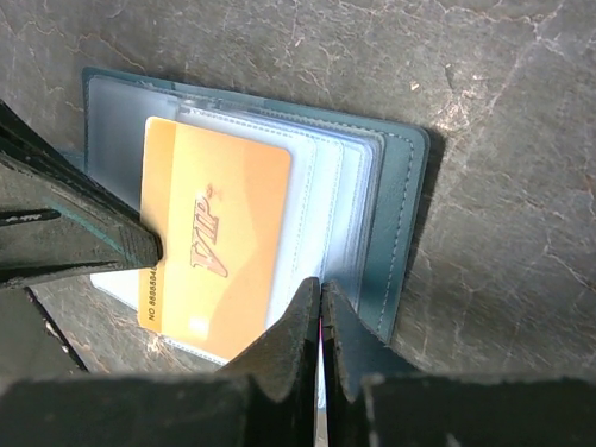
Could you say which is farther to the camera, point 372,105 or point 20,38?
point 20,38

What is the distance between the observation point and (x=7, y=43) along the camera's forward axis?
26.2cm

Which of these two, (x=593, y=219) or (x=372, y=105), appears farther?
(x=372, y=105)

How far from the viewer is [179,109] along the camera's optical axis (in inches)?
6.77

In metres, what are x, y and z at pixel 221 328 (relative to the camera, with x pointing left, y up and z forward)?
(0.028, -0.039, 0.175)

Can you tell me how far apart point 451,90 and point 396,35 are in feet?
0.079

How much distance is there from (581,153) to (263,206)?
9.4cm

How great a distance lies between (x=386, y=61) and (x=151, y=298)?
123mm

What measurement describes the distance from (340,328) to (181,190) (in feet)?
0.302

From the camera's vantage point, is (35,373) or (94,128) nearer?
(94,128)

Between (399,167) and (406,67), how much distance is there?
0.030 meters

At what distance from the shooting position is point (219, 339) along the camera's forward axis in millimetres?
176

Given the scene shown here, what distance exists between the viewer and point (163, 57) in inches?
7.63

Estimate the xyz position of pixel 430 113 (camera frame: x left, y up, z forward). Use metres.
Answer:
(-0.038, 0.032, 0.134)

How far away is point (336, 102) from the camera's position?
0.151 metres

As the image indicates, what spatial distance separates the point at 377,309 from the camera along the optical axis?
0.481 ft

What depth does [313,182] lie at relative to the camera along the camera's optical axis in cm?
14.6

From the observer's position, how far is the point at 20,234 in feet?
0.548

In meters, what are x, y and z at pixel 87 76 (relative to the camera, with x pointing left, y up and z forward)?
(0.091, 0.063, 0.208)

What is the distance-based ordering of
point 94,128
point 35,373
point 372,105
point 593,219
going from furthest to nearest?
1. point 35,373
2. point 94,128
3. point 372,105
4. point 593,219

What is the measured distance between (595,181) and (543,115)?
0.069ft

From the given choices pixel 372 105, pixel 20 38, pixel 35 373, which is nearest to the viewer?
pixel 372 105

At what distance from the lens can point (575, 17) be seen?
11.0 cm
